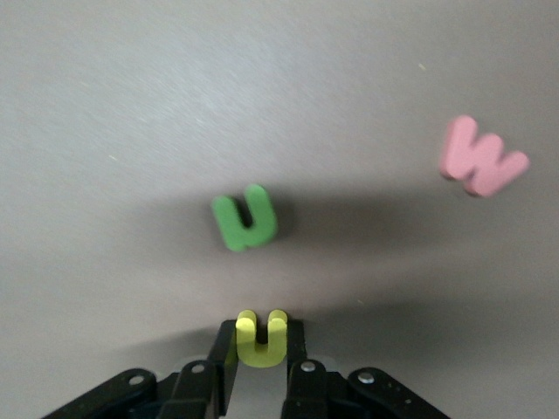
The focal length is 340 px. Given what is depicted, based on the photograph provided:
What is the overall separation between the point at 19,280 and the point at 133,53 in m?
0.11

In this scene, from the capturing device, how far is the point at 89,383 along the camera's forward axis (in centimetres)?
15.9

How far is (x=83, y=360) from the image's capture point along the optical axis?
0.16m

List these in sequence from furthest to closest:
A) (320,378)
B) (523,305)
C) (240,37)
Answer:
(523,305) → (240,37) → (320,378)

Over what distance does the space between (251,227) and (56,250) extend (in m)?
0.09

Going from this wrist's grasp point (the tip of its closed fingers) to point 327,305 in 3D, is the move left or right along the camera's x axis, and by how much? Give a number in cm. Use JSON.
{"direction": "right", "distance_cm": 3.1}

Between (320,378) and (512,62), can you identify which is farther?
(512,62)

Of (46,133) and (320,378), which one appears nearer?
(320,378)

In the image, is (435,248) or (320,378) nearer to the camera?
(320,378)

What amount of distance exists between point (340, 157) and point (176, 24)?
0.09 metres

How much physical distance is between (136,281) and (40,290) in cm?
4.4

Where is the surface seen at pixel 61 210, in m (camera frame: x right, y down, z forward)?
(-0.096, -0.001, 0.146)

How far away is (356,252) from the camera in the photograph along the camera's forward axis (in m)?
0.15

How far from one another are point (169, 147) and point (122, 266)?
0.188 feet

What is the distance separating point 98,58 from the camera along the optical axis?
0.450ft

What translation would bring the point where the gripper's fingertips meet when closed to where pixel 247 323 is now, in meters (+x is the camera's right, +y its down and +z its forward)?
(-0.005, -0.014, -0.016)

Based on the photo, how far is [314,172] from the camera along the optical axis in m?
0.15

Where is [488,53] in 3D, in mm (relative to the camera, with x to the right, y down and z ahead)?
(86, -67, 140)

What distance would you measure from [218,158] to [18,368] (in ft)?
0.45

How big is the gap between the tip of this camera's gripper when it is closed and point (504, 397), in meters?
0.12

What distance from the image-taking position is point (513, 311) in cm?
15.8

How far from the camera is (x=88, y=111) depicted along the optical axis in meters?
0.14

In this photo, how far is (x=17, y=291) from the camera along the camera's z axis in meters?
0.15

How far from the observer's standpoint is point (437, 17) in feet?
0.45

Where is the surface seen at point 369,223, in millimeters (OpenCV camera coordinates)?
(39, 5, 150)

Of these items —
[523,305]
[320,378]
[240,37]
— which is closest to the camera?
[320,378]

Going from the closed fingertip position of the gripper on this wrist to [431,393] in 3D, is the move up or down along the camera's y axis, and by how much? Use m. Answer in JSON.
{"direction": "down", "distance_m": 0.025}
